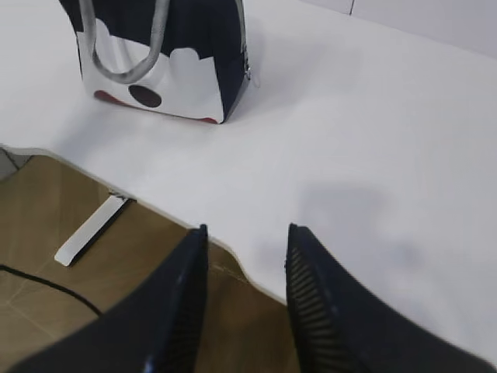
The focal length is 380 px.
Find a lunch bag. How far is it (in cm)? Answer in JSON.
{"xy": [167, 58], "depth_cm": 50.1}
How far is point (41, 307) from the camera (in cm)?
120.8
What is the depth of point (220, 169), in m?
0.540
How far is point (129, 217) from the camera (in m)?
1.469
